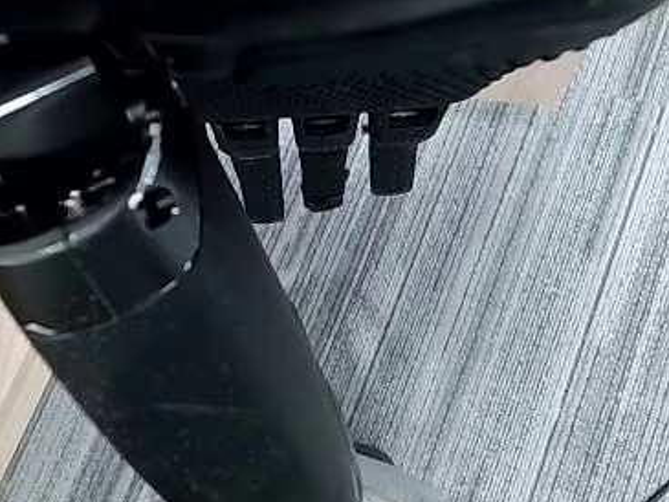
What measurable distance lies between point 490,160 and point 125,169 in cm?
57.2

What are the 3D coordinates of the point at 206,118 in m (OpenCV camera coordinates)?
(-0.017, -0.017, 0.071)

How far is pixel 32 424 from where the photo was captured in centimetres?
55.9

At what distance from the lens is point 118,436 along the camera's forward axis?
0.277 ft

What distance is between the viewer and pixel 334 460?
0.114 meters

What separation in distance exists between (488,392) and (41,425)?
0.463m

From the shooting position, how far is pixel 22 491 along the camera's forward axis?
545 mm

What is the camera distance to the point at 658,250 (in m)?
0.570

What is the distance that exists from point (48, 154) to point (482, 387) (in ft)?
1.757

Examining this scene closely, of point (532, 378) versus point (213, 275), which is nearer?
point (213, 275)

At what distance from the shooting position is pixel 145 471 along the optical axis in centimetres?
9.1

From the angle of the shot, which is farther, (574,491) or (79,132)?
(574,491)

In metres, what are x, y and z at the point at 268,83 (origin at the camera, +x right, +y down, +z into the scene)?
(-0.008, -0.019, 0.062)

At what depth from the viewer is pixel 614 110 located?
0.604 metres

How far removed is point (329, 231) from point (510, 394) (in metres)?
0.236

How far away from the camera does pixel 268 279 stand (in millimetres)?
89

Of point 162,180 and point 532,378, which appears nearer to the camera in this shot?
point 162,180

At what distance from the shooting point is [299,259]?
23.23 inches

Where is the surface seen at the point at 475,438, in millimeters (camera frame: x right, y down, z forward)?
(129, 176, 537)

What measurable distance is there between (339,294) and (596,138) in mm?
299
